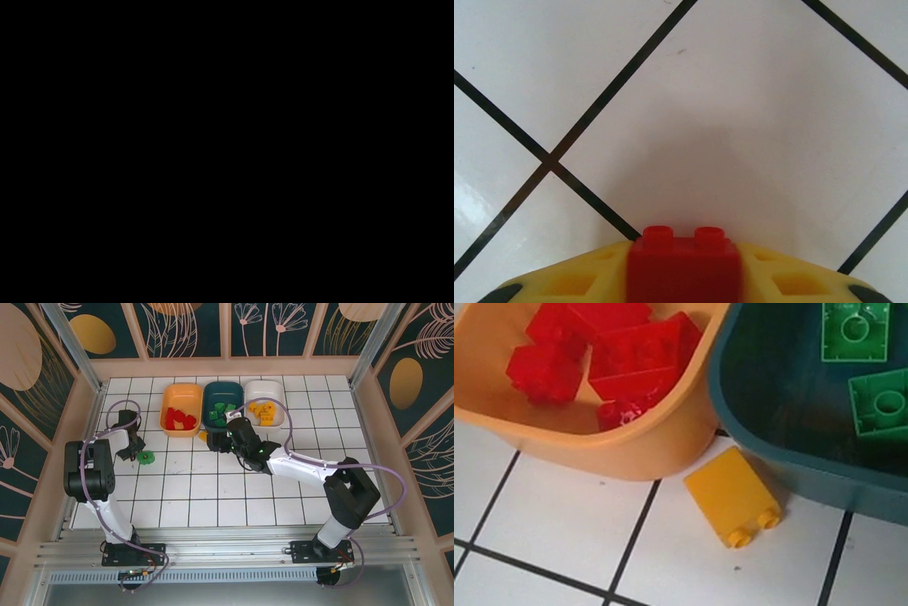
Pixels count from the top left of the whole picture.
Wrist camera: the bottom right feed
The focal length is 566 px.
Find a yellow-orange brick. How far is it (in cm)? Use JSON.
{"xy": [734, 496], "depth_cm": 26.4}
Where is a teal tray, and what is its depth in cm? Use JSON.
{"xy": [777, 388], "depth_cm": 28.3}
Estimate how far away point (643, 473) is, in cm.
28.5
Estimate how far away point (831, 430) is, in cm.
27.4
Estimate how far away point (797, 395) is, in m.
0.288
